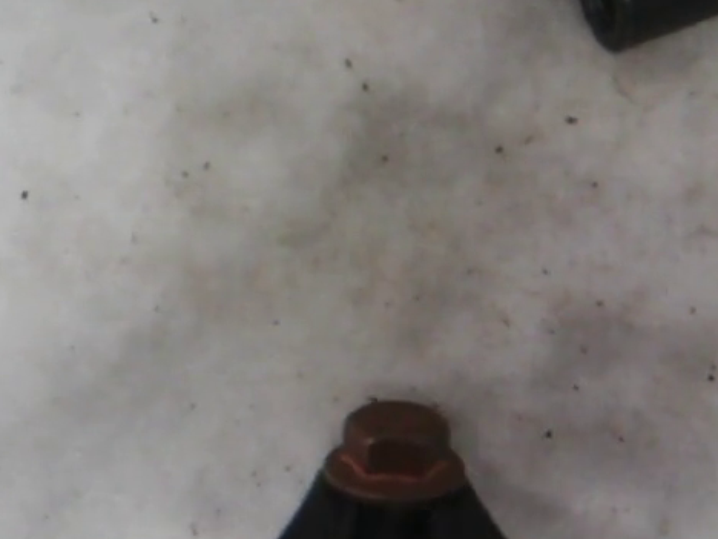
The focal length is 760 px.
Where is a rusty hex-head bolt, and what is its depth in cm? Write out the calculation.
Location: (396, 456)
Opposite edges: (333, 451), (453, 451)
Span in pixels = 453 − 333 = 120 px
Actual span ≈ 1.8 cm
Depth = focal length × actual span ÷ span in pixels = 760 × 1.8 ÷ 120 = 11.4 cm
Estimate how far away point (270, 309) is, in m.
0.114
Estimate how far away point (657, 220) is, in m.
0.112
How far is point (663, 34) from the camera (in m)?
0.098
